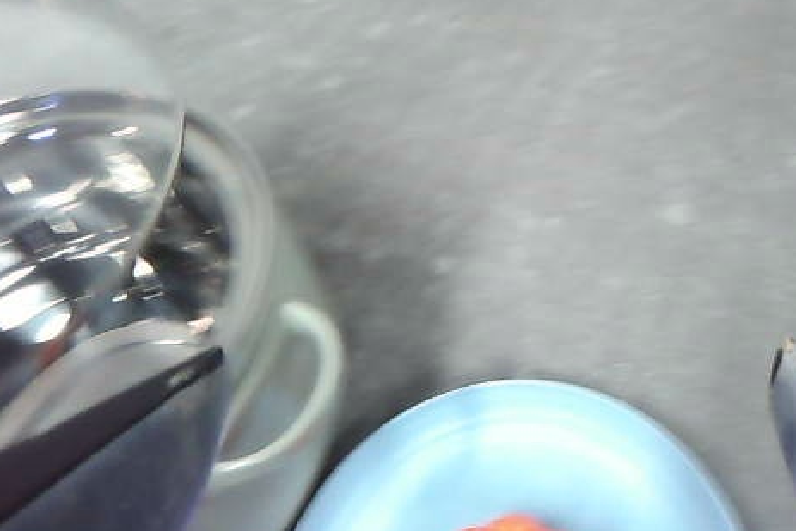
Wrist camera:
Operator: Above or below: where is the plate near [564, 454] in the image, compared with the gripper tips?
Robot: below
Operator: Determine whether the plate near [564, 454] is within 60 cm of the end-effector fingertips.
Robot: yes
